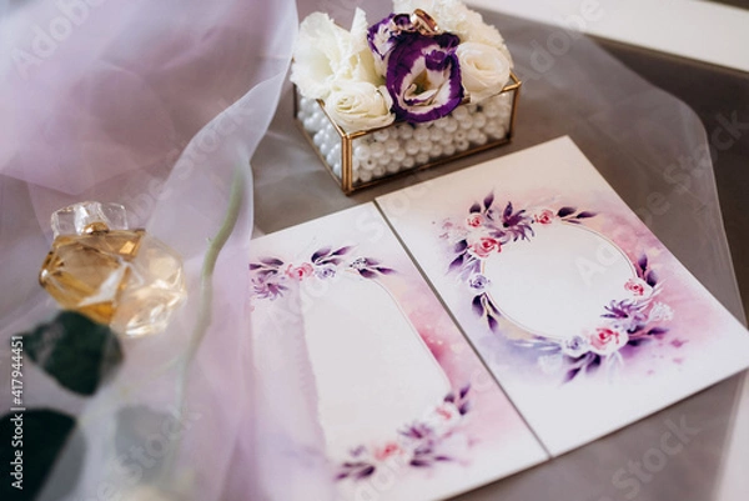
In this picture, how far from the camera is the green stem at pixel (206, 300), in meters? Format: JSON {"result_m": 0.673}
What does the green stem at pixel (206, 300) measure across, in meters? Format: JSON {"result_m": 0.005}
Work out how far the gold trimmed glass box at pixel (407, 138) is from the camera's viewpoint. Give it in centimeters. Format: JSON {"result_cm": 73.9}
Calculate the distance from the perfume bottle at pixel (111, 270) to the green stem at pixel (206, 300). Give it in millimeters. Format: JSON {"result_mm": 61}
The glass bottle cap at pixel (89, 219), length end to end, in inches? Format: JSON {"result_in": 1.5}
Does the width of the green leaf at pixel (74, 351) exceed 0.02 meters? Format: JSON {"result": true}
